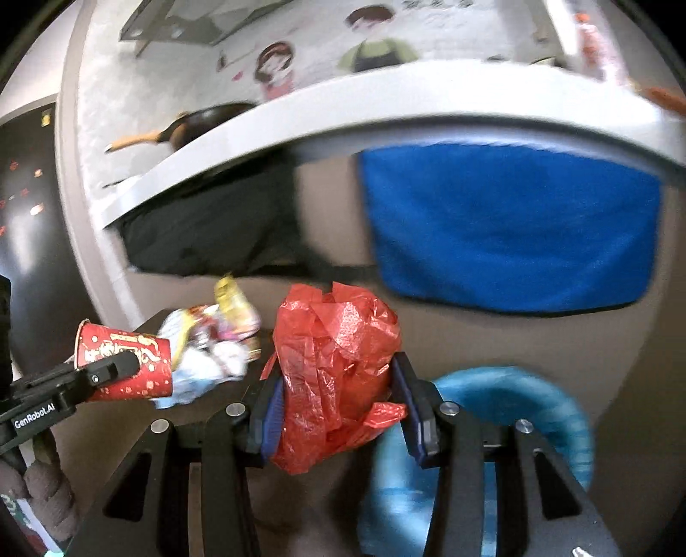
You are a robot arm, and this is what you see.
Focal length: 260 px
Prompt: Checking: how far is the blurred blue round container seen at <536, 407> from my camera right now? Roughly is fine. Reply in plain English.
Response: About 0.22m from the camera.

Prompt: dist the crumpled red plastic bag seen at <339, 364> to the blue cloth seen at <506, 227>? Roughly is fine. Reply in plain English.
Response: I get 0.21m.

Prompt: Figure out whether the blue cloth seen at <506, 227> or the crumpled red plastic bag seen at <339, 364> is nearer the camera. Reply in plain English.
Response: That would be the crumpled red plastic bag.

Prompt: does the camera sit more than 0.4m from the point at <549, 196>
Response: no

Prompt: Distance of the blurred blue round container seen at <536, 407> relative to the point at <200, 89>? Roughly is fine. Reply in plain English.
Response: About 1.53m, straight-line.

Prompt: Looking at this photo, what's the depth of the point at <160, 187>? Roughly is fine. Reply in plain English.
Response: Roughly 0.37m from the viewpoint.

